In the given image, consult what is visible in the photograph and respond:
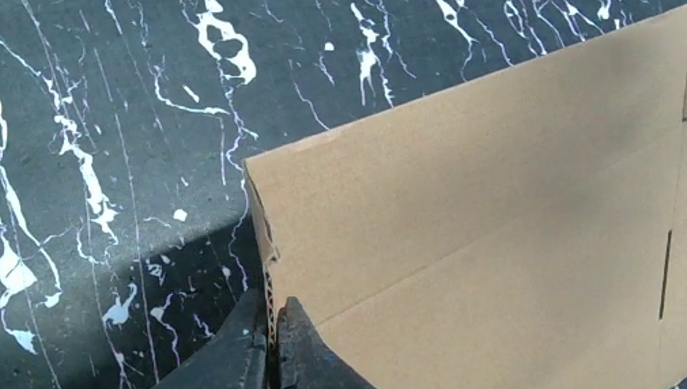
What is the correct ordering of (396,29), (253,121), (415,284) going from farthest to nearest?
(396,29) → (253,121) → (415,284)

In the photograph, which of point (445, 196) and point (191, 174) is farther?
point (191, 174)

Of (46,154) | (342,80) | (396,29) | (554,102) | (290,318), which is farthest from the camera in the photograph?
(396,29)

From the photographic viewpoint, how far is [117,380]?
9.94 inches

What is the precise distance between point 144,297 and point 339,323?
4.73 inches

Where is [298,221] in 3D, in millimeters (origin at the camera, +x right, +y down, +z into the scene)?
(-13, 8, 169)

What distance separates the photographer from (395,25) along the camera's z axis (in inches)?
14.88

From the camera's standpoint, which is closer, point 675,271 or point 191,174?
point 191,174

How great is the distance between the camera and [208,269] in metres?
0.285

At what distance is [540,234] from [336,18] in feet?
0.593

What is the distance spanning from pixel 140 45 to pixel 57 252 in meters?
0.113

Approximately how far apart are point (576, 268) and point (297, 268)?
0.532ft

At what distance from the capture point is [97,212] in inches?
10.47

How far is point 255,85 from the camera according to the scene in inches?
12.67

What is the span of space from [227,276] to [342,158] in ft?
0.451

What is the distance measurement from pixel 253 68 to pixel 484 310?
6.97 inches

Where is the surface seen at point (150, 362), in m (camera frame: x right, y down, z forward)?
(-0.090, 0.078, 0.261)

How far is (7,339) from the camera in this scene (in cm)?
23.5

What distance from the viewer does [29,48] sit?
0.269 metres

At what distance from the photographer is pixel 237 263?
29.3 centimetres

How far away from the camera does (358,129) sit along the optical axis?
0.177m

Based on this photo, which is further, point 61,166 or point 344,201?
point 61,166

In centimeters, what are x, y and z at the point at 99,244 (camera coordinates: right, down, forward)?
(-11.4, 2.3, 26.3)
